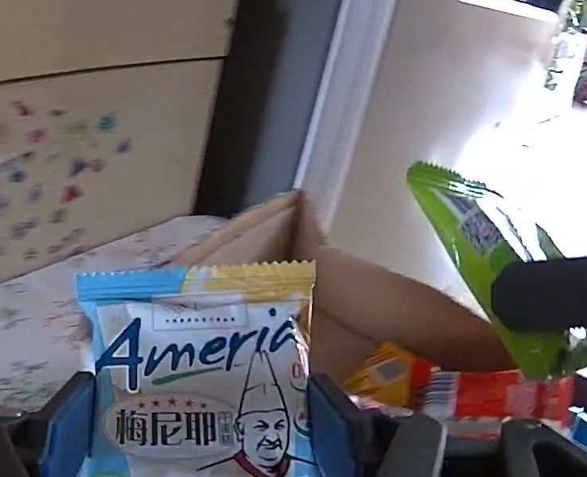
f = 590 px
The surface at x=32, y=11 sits 30.3 centimetres from the camera.
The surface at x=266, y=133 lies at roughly 55.5 centimetres from the camera.
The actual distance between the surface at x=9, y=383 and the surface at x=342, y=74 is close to 34.6 centimetres.
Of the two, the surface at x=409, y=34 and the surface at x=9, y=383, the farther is the surface at x=409, y=34.
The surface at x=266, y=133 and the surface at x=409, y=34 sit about 17.1 centimetres from each other.
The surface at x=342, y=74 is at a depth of 47.6 centimetres.
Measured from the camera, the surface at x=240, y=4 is 52.2 centimetres away.
